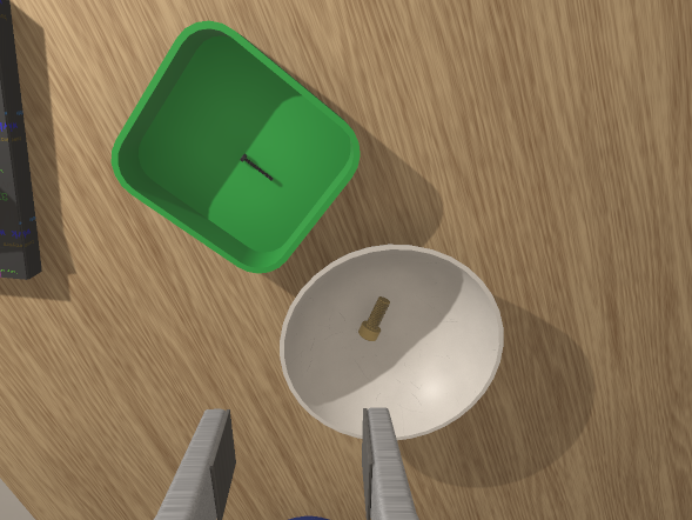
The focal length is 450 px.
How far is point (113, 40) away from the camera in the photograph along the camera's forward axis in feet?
0.923

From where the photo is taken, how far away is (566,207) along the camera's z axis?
13.01 inches

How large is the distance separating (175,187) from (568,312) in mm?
309

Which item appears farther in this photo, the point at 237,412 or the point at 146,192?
the point at 237,412

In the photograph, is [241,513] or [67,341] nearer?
[67,341]

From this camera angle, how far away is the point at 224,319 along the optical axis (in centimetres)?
34.9

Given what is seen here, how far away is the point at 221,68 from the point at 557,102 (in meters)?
0.220

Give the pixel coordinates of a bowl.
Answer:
(410,351)

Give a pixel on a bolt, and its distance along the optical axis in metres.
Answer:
(253, 165), 0.304 metres

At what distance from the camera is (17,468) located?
390 millimetres

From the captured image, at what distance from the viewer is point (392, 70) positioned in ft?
0.965

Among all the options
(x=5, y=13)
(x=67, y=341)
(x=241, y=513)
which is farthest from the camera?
(x=241, y=513)

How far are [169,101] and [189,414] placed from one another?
0.248m

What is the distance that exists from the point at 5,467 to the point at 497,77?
19.87 inches

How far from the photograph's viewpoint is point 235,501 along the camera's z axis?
0.412 metres

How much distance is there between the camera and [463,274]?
0.304 meters

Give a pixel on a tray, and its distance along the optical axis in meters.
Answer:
(210,138), 0.300 meters

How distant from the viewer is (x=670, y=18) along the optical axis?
0.291 meters

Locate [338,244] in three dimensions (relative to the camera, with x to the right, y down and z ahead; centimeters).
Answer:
(-0.5, -1.2, 33.2)

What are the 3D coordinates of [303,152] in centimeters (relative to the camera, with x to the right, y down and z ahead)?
(-2.9, -7.2, 30.6)
